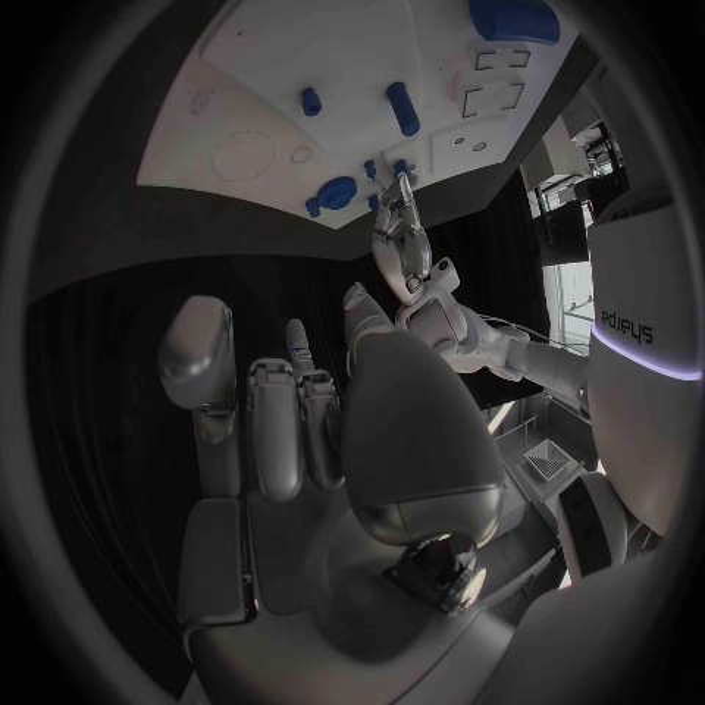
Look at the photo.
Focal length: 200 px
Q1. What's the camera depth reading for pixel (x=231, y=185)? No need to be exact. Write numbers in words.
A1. one hundred sixty-six millimetres

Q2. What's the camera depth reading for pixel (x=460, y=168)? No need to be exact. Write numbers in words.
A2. two hundred sixty-three millimetres

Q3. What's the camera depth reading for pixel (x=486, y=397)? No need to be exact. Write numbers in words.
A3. one thousand two hundred thirteen millimetres

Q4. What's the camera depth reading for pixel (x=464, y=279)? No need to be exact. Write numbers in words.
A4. one thousand two hundred twenty-nine millimetres

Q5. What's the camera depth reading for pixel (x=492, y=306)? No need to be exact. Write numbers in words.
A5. one thousand two hundred fifty-two millimetres

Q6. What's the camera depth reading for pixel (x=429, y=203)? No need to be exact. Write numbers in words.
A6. four hundred thirty-three millimetres

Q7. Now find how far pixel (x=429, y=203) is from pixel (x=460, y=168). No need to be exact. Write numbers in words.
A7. one hundred seventy-five millimetres

